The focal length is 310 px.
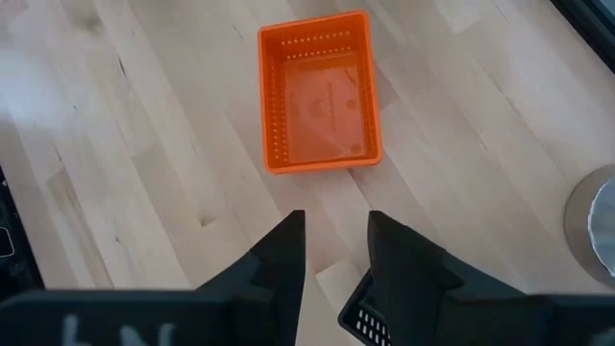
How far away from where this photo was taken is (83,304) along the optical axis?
0.034 meters

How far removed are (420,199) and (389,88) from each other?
132mm

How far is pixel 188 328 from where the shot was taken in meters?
0.035

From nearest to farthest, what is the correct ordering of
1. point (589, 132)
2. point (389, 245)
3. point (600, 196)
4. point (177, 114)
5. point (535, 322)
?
point (535, 322) < point (389, 245) < point (600, 196) < point (589, 132) < point (177, 114)

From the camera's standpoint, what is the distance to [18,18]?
1.563 ft

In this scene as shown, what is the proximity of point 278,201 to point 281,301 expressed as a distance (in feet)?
1.010

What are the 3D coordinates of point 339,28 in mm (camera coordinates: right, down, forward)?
(35, -147, 318)

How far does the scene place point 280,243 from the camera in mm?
76

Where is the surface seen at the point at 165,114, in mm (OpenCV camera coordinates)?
(-186, -74, 408)

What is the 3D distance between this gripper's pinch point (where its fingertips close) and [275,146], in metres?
0.217

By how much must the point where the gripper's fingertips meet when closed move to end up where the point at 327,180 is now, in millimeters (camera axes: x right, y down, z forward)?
(14, -8, 250)

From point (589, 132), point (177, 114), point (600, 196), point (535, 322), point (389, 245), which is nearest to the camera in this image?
point (535, 322)

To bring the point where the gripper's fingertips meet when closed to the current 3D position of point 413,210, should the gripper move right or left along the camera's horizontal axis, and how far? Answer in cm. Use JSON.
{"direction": "right", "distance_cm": 10.8}

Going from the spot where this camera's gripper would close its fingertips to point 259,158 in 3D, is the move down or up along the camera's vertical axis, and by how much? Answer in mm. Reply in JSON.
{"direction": "up", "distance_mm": 34}

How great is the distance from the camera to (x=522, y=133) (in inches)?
12.96

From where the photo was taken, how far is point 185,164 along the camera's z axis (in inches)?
15.48

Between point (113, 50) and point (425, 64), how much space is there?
1.388 feet

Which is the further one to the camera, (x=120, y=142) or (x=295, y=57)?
(x=120, y=142)

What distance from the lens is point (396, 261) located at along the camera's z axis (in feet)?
0.244

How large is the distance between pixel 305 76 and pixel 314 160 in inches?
3.92

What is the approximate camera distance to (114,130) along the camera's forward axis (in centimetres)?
42.0

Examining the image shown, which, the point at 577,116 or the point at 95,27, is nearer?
the point at 577,116

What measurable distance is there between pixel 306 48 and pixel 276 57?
0.035 m

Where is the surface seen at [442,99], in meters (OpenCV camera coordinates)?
(0.154, -0.081, 0.349)

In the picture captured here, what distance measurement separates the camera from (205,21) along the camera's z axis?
0.417 metres

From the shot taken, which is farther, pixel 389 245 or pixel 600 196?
pixel 600 196

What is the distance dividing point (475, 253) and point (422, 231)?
0.057m
